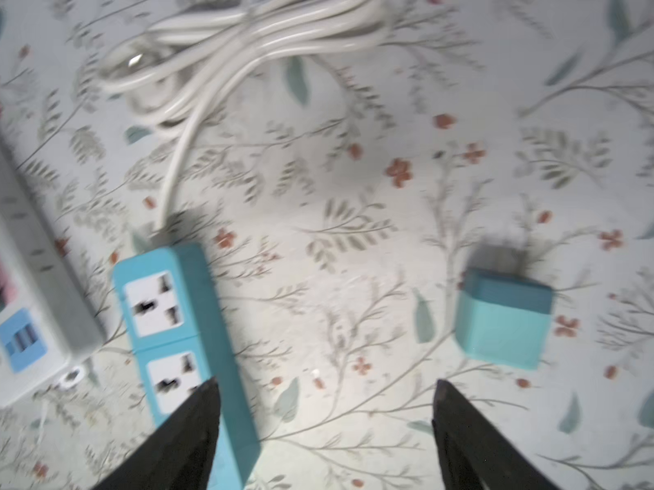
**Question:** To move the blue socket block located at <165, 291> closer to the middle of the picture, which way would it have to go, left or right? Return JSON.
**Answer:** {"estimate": "right"}

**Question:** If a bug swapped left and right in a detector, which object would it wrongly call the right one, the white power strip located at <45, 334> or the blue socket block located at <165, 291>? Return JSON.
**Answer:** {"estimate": "the white power strip"}

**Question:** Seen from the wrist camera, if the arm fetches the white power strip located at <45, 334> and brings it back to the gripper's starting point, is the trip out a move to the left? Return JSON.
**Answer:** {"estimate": "yes"}

